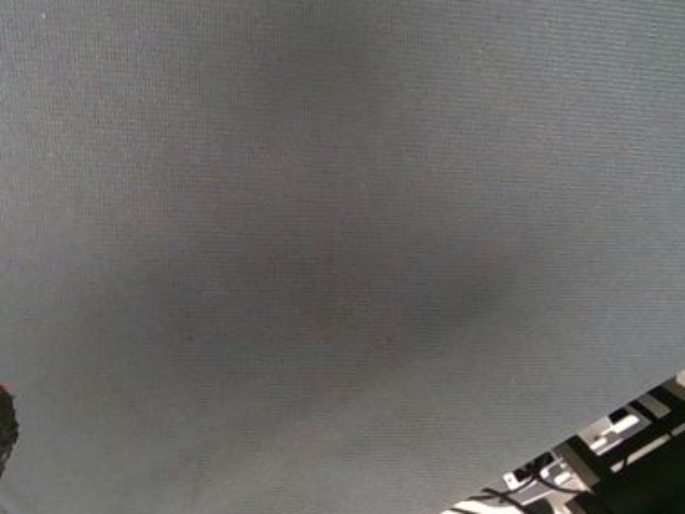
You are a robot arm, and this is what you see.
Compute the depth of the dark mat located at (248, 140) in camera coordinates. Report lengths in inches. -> ~6.4 inches
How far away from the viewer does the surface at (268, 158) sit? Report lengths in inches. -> ~6.5 inches
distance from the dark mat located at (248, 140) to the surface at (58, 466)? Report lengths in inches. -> ~4.0 inches
